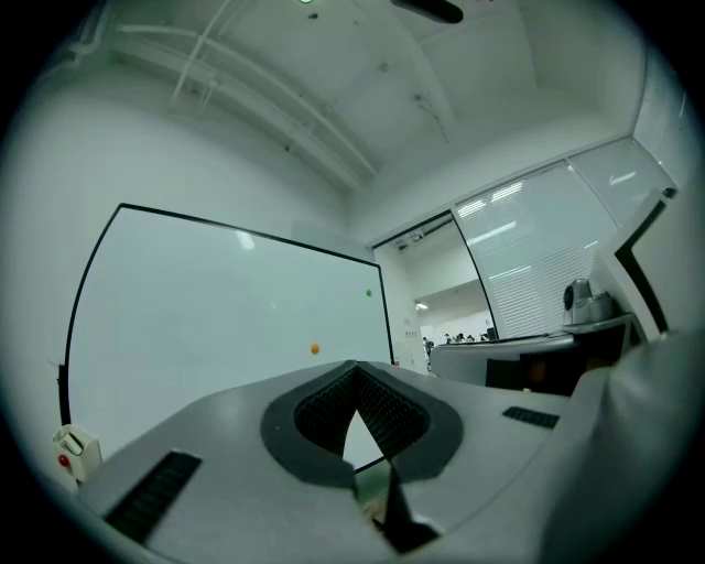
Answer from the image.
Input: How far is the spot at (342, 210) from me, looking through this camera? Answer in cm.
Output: 217.6
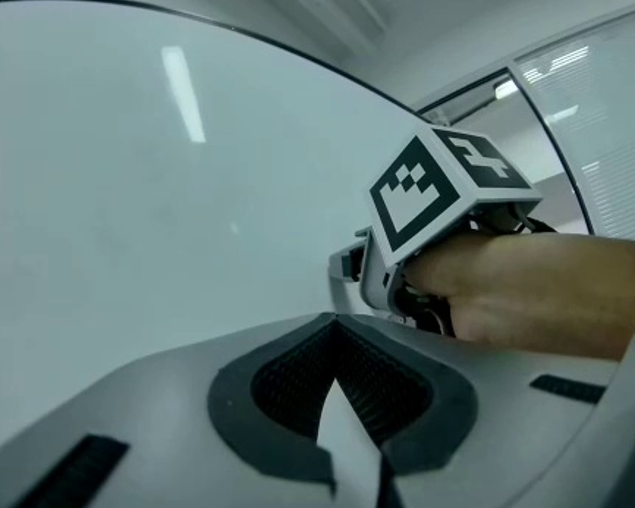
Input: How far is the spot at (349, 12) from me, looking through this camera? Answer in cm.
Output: 118.9
